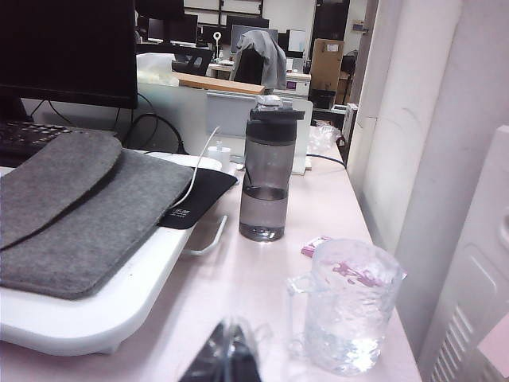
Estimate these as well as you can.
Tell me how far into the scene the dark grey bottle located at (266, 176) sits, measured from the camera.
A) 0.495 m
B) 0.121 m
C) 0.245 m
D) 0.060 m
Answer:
A)
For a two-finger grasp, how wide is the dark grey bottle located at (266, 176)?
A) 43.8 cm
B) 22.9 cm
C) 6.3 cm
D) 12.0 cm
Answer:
C)
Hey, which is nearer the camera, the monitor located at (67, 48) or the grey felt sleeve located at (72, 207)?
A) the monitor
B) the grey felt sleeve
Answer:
B)
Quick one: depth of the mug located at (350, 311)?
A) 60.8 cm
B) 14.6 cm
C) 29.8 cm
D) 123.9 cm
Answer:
C)
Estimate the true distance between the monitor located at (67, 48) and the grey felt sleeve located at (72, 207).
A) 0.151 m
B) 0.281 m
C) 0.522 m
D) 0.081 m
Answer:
B)
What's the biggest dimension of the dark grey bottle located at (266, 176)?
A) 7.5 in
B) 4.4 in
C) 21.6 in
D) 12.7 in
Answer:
A)
